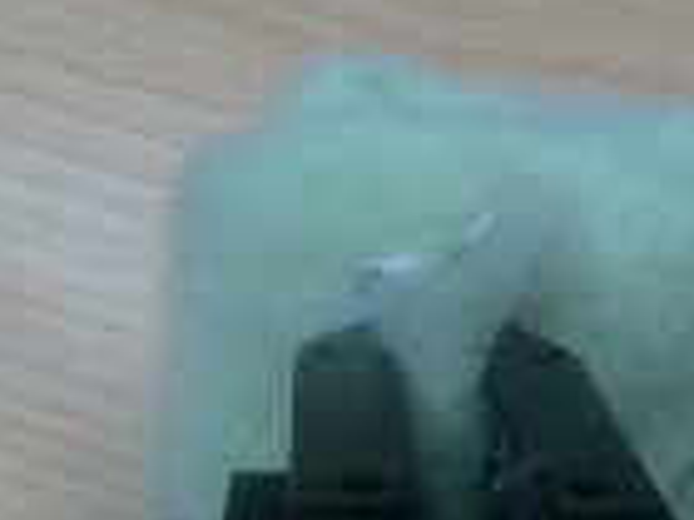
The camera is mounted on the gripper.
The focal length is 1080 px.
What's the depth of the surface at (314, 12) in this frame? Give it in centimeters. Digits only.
21.4
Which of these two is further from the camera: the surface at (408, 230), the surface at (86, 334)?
surface at (86, 334)
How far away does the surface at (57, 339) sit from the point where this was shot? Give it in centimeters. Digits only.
17.7
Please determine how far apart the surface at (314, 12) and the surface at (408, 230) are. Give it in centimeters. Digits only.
12.4
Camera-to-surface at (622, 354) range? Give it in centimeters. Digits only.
9.9
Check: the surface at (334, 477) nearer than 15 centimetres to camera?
yes
